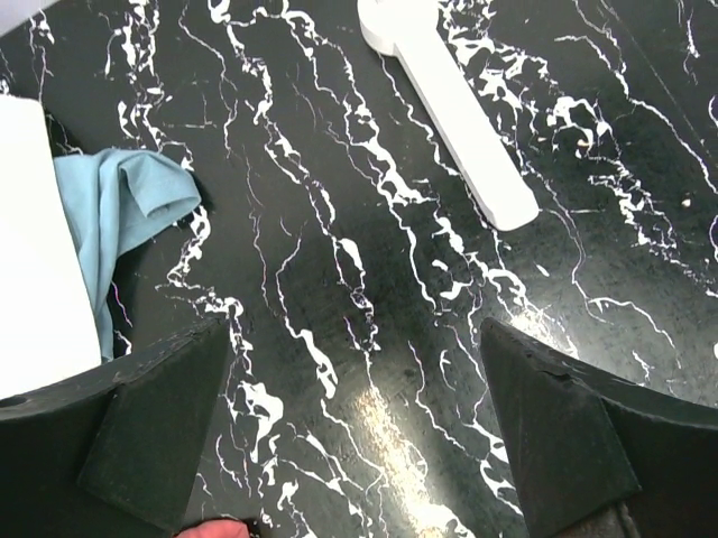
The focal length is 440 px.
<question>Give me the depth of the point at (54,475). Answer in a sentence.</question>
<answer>It's roughly 2.6 inches from the lens.</answer>
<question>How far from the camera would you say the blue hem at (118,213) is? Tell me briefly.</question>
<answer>13.2 inches or so.</answer>
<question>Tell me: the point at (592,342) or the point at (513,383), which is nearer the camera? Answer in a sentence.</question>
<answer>That's the point at (513,383).</answer>
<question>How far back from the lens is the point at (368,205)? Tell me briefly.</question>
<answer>Close to 12.8 inches.</answer>
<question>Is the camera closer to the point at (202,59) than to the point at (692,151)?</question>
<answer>no</answer>
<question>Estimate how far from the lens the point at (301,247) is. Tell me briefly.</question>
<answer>13.0 inches from the camera.</answer>
